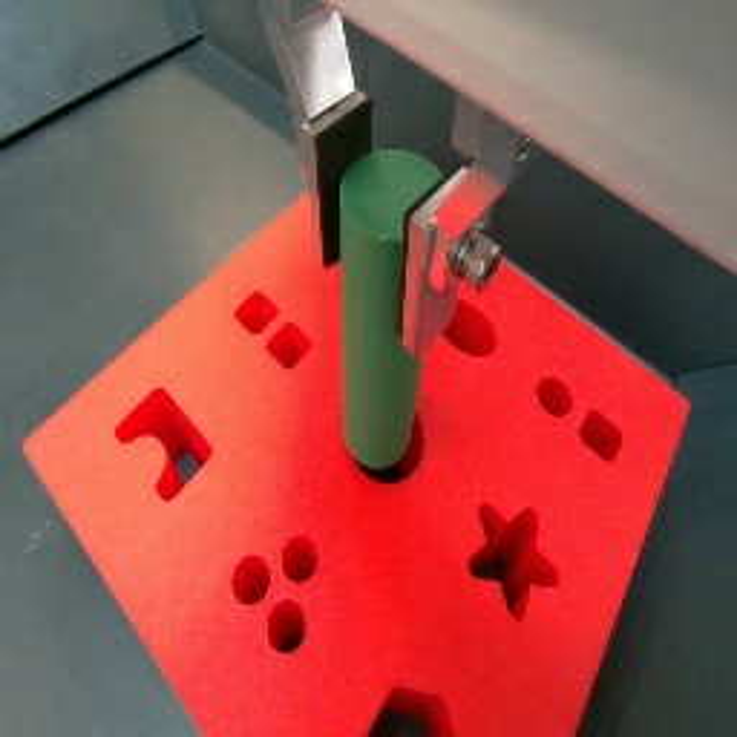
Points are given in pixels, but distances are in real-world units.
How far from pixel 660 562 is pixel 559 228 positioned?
164mm

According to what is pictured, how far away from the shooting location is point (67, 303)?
0.301m

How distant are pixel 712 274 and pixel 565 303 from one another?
0.284ft

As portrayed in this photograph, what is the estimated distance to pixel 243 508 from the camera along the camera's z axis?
0.627 ft

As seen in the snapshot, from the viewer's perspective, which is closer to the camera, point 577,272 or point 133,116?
point 577,272

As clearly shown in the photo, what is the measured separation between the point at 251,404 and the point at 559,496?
145 millimetres

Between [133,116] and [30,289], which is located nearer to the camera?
[30,289]

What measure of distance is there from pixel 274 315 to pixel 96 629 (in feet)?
0.472

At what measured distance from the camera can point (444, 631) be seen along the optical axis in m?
0.173

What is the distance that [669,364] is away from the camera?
0.292 metres

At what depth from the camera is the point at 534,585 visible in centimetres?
18.3

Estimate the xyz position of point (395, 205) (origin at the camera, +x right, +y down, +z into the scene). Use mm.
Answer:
(10, -35, 129)

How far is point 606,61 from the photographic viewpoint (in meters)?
0.061

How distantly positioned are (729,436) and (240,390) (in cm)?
25.7

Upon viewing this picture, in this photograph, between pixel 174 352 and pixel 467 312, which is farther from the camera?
pixel 467 312

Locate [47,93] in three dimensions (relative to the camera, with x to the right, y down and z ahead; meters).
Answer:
(-0.271, -0.179, 0.386)

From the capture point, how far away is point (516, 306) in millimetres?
251

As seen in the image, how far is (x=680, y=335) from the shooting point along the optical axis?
0.279m

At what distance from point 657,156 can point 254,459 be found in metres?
0.174

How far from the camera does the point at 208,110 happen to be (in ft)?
1.337

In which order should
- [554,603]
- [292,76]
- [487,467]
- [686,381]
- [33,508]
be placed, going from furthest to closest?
1. [686,381]
2. [33,508]
3. [487,467]
4. [554,603]
5. [292,76]

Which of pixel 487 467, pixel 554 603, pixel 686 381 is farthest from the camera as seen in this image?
pixel 686 381

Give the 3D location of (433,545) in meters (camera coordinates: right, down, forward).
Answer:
(0.031, 0.056, 0.188)
